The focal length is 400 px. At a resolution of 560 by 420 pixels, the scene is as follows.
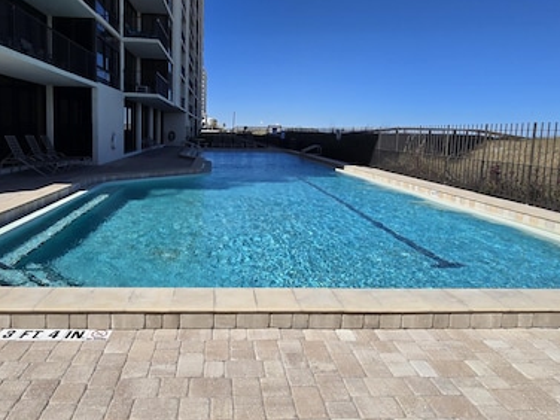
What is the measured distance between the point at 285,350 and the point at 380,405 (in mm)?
722

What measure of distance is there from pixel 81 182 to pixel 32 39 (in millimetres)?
4397

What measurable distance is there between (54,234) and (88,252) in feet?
3.72

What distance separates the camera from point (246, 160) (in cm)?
2297

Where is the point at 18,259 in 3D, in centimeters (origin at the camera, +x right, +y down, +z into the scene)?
(-364, 68, 528)

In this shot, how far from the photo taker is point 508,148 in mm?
9547

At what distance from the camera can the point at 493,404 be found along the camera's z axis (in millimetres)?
2543

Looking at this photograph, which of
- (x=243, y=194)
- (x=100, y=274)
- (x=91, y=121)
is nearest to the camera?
(x=100, y=274)

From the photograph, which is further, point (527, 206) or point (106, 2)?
point (106, 2)

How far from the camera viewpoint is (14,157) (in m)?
10.4

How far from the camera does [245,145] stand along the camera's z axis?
1422 inches

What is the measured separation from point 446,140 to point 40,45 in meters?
11.9

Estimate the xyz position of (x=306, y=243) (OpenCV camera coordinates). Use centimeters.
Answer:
(40, 52, 693)

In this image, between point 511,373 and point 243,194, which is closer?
point 511,373

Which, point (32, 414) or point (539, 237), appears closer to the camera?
point (32, 414)

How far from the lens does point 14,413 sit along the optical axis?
2.11 meters

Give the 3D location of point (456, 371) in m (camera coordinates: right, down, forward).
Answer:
(1.10, 1.00, 2.84)

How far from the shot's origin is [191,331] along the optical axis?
3.10 meters

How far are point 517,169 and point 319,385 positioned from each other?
8607 millimetres

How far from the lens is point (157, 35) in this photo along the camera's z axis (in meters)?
20.7

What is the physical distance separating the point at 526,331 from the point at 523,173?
22.3ft

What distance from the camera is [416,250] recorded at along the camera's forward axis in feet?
22.5

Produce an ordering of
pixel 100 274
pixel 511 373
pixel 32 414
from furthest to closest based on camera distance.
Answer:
pixel 100 274, pixel 511 373, pixel 32 414
